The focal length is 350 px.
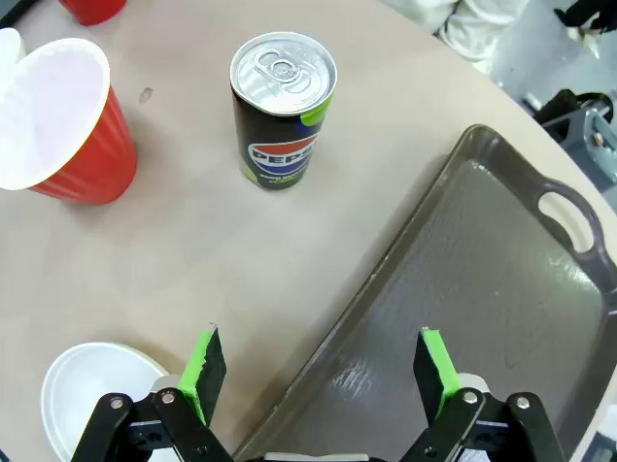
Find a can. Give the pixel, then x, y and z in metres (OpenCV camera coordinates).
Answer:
(282, 109), at (-0.012, -0.054, 0.151)

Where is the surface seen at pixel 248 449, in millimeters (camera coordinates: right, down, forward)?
(-43, 155, 214)

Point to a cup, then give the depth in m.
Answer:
[56,125], 0.147 m

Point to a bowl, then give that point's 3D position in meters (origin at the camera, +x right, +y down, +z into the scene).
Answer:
(82, 390), at (-0.169, 0.118, 0.205)

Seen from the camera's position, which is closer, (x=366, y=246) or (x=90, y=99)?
(x=90, y=99)

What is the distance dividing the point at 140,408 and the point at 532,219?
1.074 ft

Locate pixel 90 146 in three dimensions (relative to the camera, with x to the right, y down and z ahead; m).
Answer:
(-0.114, -0.045, 0.157)

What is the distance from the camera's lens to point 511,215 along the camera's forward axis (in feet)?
0.91

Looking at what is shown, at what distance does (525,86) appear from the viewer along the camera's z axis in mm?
1228

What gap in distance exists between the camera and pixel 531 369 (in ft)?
0.84

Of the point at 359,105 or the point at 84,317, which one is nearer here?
the point at 84,317

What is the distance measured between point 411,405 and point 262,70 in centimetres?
24.7

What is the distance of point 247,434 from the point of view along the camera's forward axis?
0.23 metres

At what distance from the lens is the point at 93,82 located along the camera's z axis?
0.501ft

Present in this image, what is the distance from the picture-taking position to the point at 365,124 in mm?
281

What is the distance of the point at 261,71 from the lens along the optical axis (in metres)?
0.15

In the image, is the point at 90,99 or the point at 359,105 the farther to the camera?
the point at 359,105

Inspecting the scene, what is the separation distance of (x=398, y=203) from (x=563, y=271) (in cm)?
18.4

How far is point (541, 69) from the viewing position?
1267 mm

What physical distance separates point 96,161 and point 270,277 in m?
0.14
